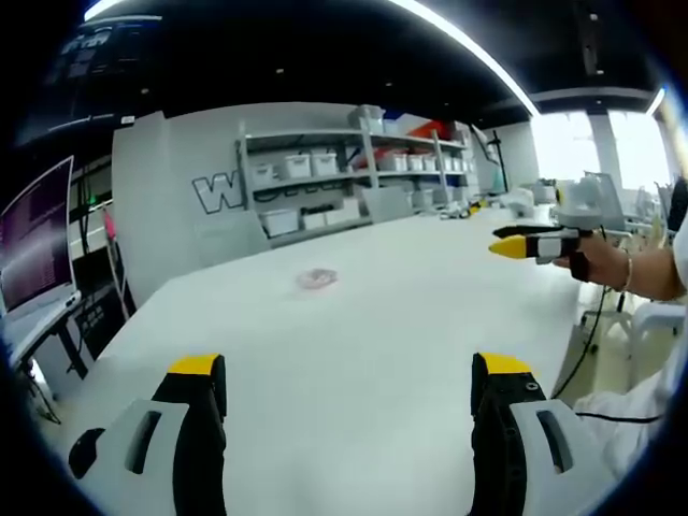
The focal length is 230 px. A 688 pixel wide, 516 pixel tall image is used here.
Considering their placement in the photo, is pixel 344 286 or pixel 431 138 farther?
pixel 431 138

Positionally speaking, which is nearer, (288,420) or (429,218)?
(288,420)

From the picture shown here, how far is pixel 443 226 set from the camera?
1.012 metres

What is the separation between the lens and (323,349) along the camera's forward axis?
256 mm

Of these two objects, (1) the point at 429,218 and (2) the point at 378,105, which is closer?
(1) the point at 429,218

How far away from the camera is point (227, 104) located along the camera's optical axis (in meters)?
2.424

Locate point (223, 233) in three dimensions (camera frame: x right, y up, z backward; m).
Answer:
(-0.838, 0.169, -1.346)

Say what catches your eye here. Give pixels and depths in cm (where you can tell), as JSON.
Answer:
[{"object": "monitor", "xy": [32, 242]}, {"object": "white chair", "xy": [645, 323]}, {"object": "small clear resealable bag", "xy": [317, 280]}, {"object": "white table", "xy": [355, 355], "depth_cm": 23.7}]

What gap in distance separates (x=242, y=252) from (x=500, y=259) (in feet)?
4.722

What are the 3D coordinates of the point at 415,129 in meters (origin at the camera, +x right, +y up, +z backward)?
(1.525, 2.973, -4.457)

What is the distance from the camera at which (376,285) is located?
17.20 inches

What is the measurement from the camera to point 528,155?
3.998 metres

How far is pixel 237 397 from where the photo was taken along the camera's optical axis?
18.1cm

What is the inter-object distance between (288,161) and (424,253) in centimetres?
229.9

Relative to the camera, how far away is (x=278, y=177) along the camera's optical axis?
2601mm

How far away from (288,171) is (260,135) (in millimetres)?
556

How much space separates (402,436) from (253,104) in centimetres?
381.8

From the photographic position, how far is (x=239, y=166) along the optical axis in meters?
2.713
